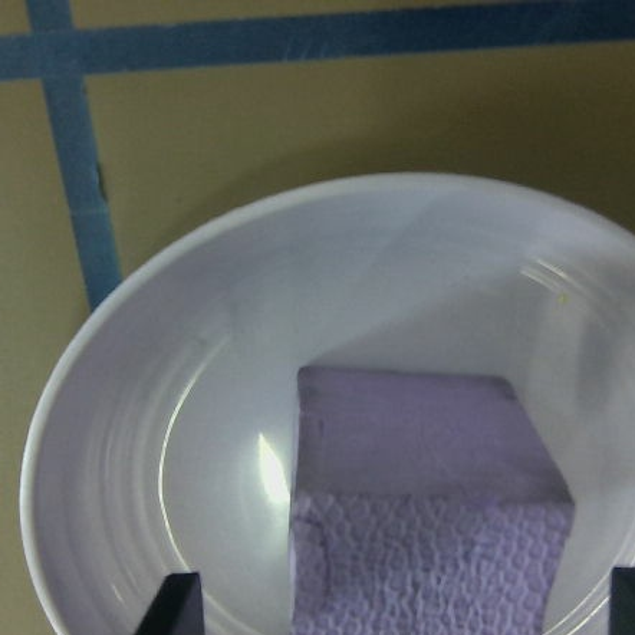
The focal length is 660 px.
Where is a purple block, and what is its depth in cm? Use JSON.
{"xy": [433, 513], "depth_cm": 13.4}
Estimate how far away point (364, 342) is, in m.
0.18
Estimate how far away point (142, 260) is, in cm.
17.7
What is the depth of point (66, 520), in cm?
18.0
